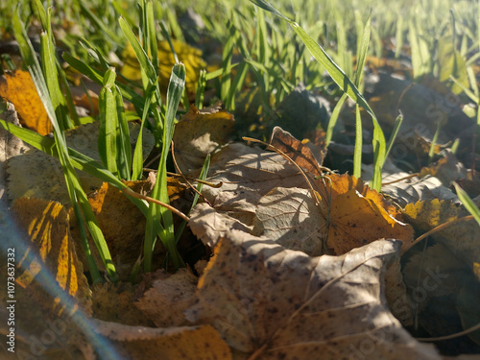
What's the length of the vector from the fallen dry leaf at (324, 221) to the orange leaf fragment at (50, 247)? Measure in centimeters. Use a full sentence.
The estimated distance from the orange leaf fragment at (50, 247) to the fallen dry leaf at (324, 221) is 10.4 cm.
